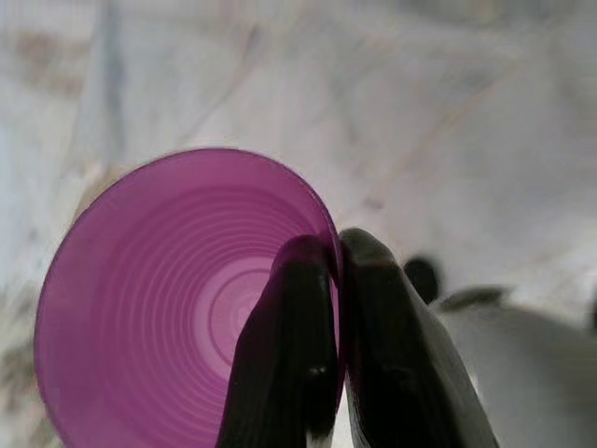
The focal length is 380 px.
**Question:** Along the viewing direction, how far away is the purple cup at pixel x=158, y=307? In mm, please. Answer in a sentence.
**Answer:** The z-distance from the camera to the purple cup at pixel x=158, y=307 is 138 mm.

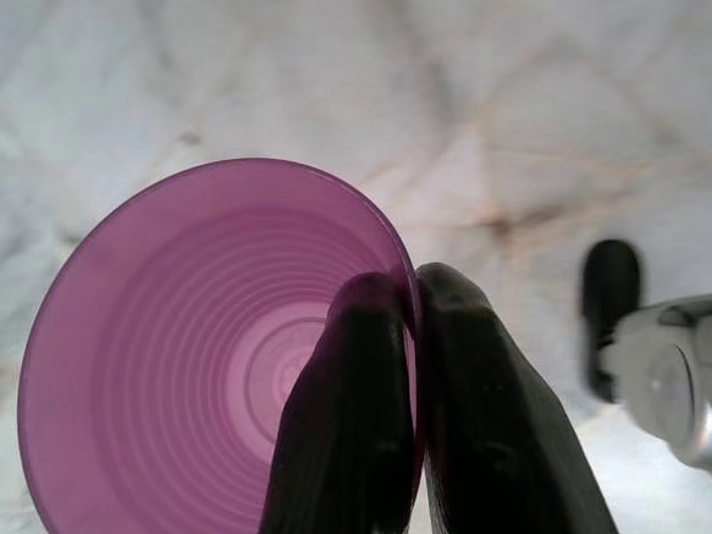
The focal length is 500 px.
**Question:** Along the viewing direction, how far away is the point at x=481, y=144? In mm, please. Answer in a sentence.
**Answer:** The z-distance from the camera to the point at x=481, y=144 is 634 mm.

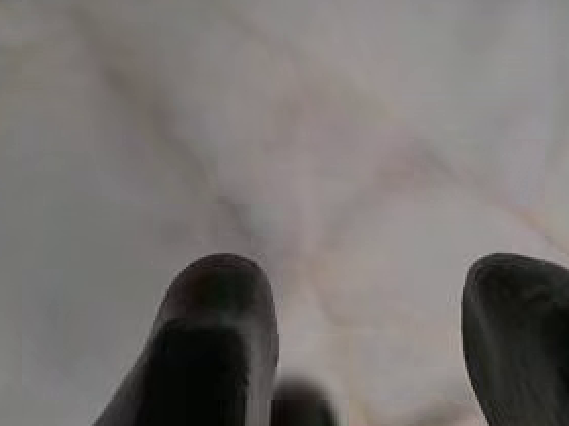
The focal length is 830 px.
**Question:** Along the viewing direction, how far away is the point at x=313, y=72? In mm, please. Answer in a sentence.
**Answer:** The z-distance from the camera to the point at x=313, y=72 is 695 mm.

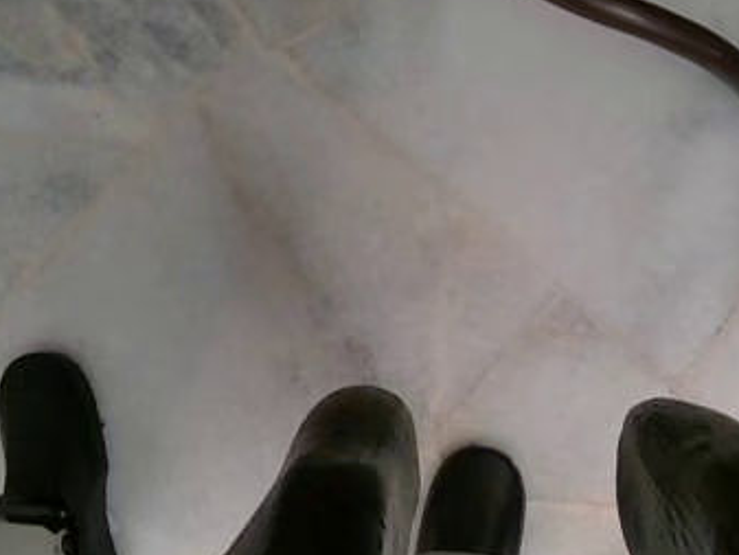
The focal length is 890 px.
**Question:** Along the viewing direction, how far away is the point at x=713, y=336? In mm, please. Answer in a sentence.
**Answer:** The z-distance from the camera to the point at x=713, y=336 is 630 mm.

